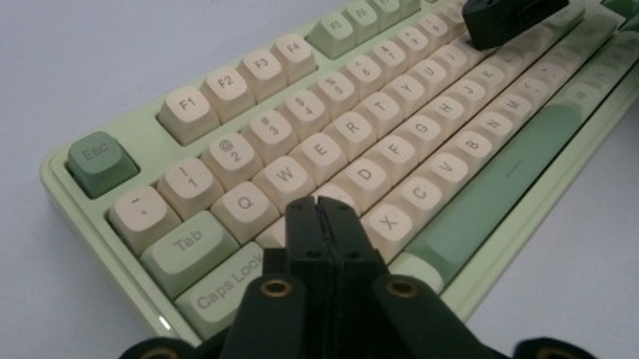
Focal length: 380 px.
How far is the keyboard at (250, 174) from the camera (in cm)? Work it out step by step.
Actual size: about 23.6 cm
Edge pixels: (48, 194), (602, 141)
Size in pixels = sqrt((602 - 48)^2 + (194 - 141)^2) = 557 px
Depth = focal length * actual size / size in pixels = 380 * 23.6 / 557 = 16.1 cm
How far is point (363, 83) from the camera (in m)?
0.165
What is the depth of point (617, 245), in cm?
16.7
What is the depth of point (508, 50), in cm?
19.2
